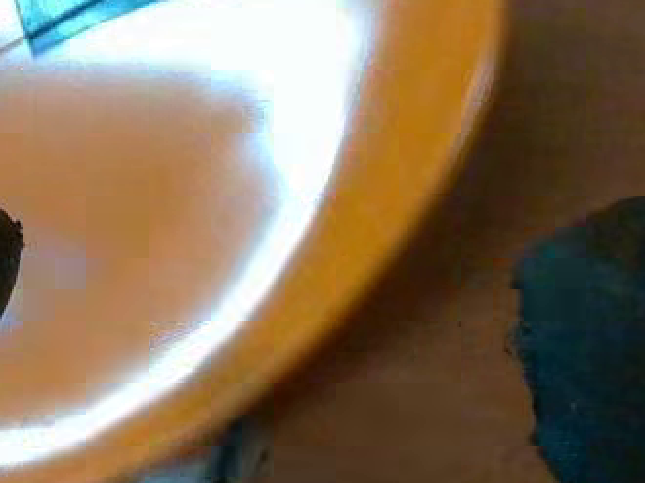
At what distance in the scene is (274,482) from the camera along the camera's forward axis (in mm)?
168

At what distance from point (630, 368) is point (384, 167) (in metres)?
0.074

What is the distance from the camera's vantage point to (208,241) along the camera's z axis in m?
0.148

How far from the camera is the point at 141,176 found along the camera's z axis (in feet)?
0.501

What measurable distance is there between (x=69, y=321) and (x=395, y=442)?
0.071 m

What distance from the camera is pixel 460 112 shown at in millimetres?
144

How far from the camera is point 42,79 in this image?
0.523ft

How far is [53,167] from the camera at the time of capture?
15.5 cm

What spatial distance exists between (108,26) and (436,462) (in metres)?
0.112

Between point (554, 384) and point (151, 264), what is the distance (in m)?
0.080

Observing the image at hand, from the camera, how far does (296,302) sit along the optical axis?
145 millimetres

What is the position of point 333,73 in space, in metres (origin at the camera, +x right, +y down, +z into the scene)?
(0.002, -0.033, 0.156)

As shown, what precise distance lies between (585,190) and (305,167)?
0.297 feet

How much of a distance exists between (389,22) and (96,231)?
7.1 cm

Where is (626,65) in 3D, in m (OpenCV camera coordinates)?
(0.088, -0.052, 0.240)

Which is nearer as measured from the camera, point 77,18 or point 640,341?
point 640,341

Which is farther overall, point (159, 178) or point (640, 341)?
point (159, 178)

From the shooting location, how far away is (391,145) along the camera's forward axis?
0.151m

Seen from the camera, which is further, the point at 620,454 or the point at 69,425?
the point at 69,425

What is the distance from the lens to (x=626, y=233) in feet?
0.307

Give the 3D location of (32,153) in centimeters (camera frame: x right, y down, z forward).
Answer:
(-6.0, -1.8, 15.7)
